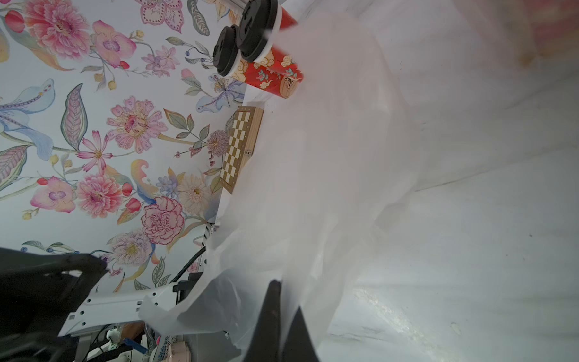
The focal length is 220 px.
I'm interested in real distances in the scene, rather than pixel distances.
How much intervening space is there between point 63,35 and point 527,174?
0.89 m

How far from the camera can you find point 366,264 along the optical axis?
0.30m

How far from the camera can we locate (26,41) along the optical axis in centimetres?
45.8

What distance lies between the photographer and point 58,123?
1.703 ft

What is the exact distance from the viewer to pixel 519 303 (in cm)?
19.7

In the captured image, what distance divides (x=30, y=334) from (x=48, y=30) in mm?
689

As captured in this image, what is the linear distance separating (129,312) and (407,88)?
1.975 feet

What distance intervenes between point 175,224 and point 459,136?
2.607 ft

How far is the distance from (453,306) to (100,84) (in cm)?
83.6

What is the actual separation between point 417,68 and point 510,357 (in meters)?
0.29

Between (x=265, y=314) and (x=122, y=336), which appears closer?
(x=265, y=314)

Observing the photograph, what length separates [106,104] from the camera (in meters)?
0.57

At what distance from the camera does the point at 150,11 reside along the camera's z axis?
0.58 meters

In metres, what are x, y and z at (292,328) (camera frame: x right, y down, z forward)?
(0.001, 0.043, 0.069)

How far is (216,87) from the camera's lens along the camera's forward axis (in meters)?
0.73

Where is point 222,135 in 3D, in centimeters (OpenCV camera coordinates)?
(-24.9, -15.7, 78.0)

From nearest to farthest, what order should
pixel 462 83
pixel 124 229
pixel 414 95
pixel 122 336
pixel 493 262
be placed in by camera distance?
pixel 493 262, pixel 462 83, pixel 414 95, pixel 124 229, pixel 122 336

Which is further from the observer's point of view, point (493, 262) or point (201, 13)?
point (201, 13)

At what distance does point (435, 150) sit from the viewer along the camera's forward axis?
0.26 metres

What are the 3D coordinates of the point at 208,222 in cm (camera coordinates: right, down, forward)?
(-31.2, 14.7, 81.4)

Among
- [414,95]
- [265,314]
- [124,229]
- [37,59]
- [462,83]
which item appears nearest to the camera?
[265,314]

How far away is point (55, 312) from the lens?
0.14 m

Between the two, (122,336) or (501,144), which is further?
(122,336)
